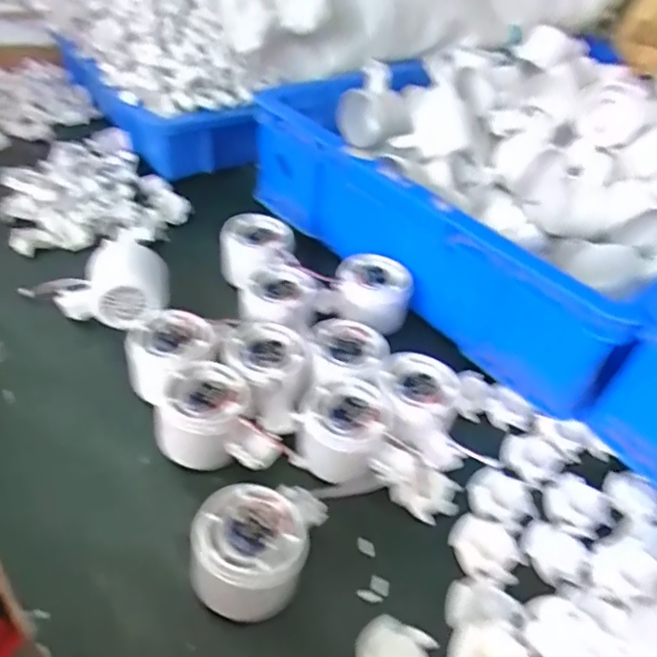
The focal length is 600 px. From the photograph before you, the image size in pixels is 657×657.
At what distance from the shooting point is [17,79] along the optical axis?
74.2cm

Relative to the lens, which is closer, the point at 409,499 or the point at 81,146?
the point at 409,499

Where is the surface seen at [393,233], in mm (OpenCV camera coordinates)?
(57, -84, 526)

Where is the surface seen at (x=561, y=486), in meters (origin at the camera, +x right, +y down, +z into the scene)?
(0.166, 0.112, 0.425)

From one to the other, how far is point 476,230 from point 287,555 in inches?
10.87

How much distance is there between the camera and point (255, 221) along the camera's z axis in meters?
0.550

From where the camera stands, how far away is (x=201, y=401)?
0.395 metres

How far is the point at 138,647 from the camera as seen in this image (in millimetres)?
329

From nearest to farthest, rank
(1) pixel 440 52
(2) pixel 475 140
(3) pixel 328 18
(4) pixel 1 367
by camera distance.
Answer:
(4) pixel 1 367
(2) pixel 475 140
(3) pixel 328 18
(1) pixel 440 52

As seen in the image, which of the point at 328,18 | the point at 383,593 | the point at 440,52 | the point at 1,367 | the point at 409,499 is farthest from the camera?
the point at 440,52

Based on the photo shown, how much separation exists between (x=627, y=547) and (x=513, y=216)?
0.861 ft

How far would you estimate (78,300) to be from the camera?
48.9 centimetres

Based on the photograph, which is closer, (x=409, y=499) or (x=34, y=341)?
(x=409, y=499)

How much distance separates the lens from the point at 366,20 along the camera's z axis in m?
0.687

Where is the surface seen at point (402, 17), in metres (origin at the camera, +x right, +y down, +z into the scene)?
(0.087, -0.365, 0.700)

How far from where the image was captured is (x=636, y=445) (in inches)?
17.06

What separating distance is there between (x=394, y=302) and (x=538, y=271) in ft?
0.416

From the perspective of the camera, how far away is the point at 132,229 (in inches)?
22.44

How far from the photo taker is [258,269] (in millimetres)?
505

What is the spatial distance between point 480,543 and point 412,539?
0.044m

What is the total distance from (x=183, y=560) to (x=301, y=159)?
1.278 ft

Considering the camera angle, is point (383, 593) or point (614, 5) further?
point (614, 5)

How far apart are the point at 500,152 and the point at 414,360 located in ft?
0.966
